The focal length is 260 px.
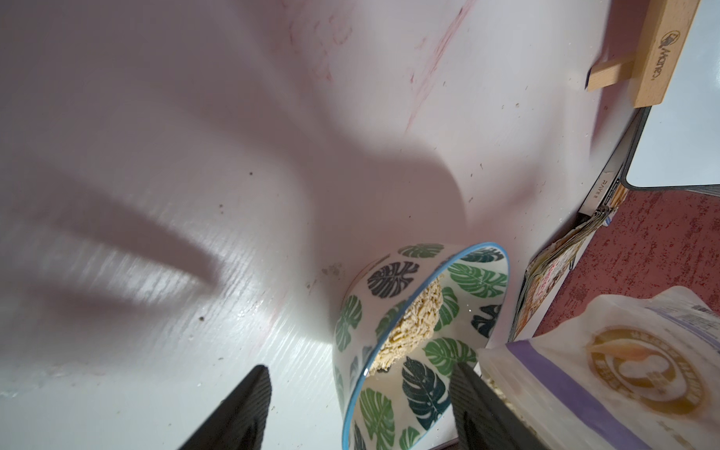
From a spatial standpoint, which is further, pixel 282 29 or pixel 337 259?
pixel 337 259

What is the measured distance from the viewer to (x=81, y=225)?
0.243 feet

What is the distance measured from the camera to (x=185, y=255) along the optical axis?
94 millimetres

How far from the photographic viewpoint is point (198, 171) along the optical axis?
0.285 ft

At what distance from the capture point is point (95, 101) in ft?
0.222

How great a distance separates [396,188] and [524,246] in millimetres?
278

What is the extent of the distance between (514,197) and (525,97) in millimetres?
92

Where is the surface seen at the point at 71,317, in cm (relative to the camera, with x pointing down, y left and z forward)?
(2.6, 8.7, 8.0)

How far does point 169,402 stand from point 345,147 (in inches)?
4.92

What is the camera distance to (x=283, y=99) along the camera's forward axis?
3.74 inches

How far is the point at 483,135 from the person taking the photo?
18.5 cm

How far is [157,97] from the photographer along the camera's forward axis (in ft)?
0.244

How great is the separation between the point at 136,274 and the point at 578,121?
1.344 ft

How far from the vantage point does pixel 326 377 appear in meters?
0.172

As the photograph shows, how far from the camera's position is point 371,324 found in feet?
0.333

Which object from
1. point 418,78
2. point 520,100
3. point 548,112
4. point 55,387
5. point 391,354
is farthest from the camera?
point 548,112

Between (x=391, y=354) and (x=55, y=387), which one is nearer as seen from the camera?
(x=55, y=387)

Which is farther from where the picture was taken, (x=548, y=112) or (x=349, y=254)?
(x=548, y=112)

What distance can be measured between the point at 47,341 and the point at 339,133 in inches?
4.52

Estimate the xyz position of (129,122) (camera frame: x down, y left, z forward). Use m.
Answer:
(-0.026, 0.063, 0.073)

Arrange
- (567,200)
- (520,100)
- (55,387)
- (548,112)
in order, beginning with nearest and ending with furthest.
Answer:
(55,387) < (520,100) < (548,112) < (567,200)

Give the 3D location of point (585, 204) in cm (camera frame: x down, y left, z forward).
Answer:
(-3.4, -39.9, 46.6)

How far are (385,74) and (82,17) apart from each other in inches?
3.79
